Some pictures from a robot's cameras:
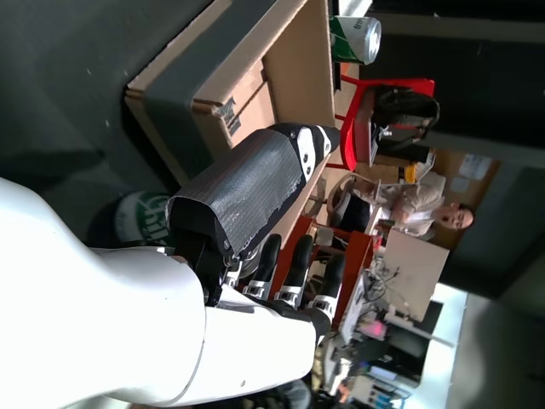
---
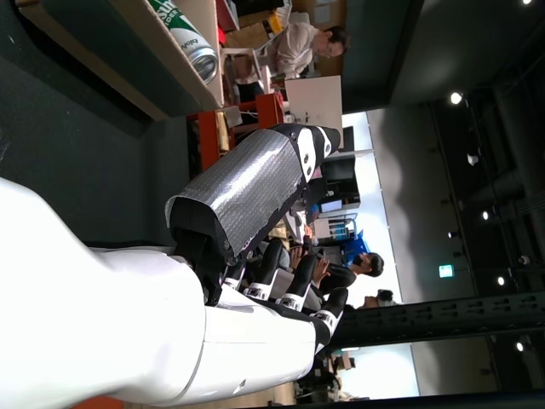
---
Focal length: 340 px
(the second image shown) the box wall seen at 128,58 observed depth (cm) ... 32
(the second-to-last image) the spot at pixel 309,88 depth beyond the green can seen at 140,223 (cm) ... 15
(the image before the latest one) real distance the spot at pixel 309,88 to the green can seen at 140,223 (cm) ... 27
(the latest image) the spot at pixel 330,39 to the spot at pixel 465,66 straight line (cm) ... 371
